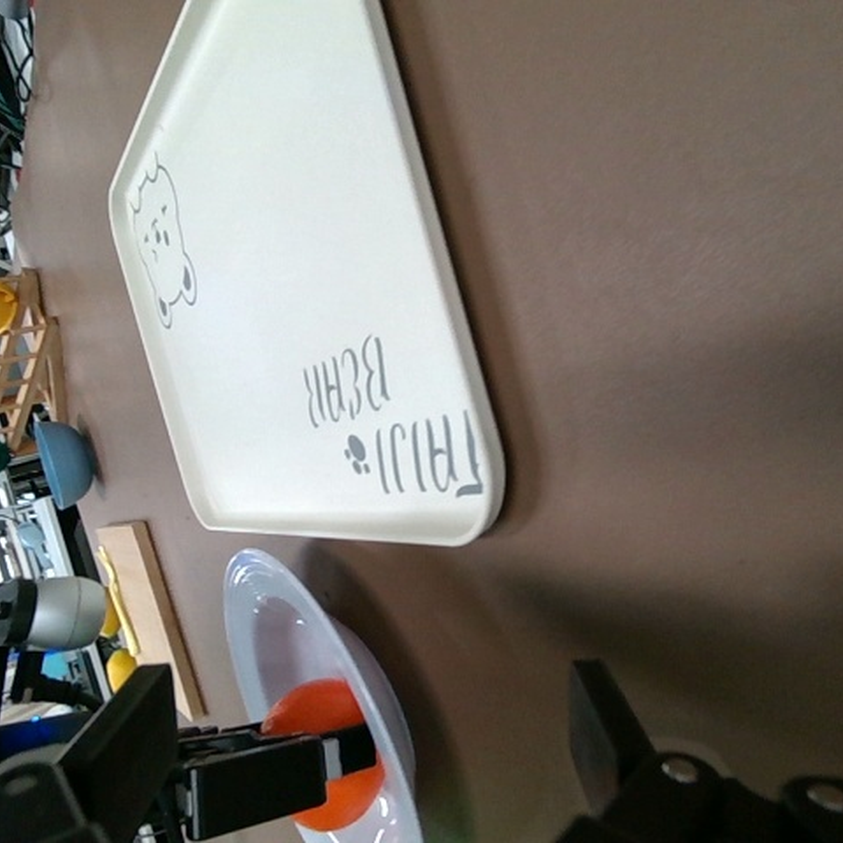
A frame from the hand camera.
[request] The orange at x=322, y=703: left or right of the hand?
[reply] left
[request] To grab the tray at x=287, y=271, do I steer left or right?
[reply] left
[request] Looking at the wrist camera feed, what's the up/down separation between the orange at x=322, y=703 and the gripper's pointing line?
[reply] down by 10.7 centimetres
[request] side-to-side offset of the plate at x=283, y=640 from fingertips
[reply] left by 7.1 centimetres
[request] How far must you still advance to be level with the tray at x=287, y=271?
[reply] 17.5 centimetres
[request] Would moving the gripper 12 centimetres in its pointing direction leave it still before the plate at x=283, y=640?
[reply] yes
[request] if the hand moves 30 centimetres straight ahead, does it still fall short of the orange at x=322, y=703
[reply] no
